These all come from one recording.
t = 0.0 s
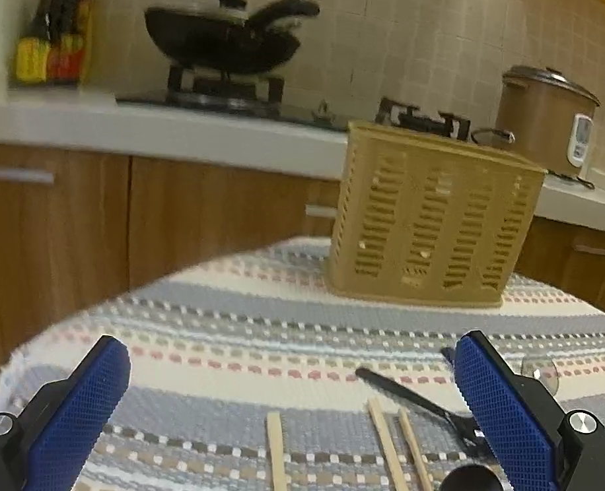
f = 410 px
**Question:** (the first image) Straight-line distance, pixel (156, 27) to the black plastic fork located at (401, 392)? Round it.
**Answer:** 27 in

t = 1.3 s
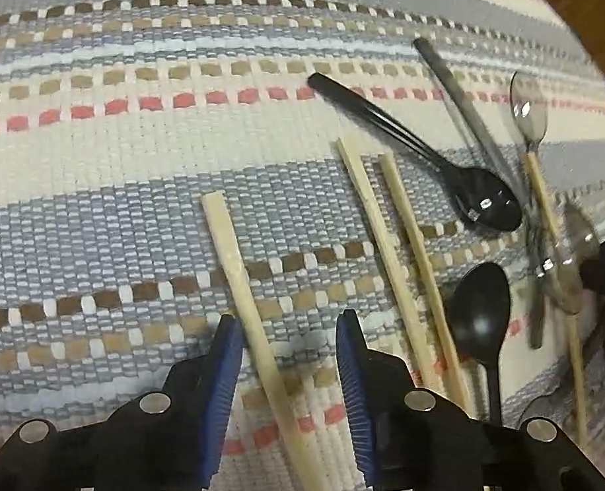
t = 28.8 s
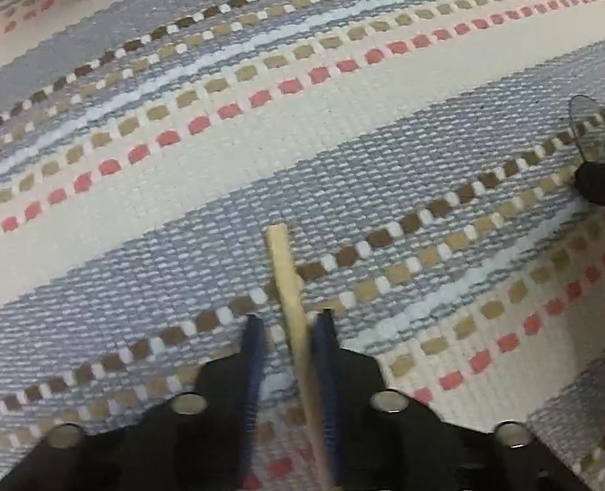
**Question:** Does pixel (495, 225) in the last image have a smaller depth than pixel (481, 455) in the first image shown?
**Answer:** Yes

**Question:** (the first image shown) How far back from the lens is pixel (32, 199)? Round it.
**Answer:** 18 in

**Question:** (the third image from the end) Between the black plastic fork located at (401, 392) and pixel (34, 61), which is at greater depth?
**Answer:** Pixel (34, 61)

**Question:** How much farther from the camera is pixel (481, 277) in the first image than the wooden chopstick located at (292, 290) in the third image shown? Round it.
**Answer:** 9 in

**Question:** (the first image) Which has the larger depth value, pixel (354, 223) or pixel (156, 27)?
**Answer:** Pixel (156, 27)

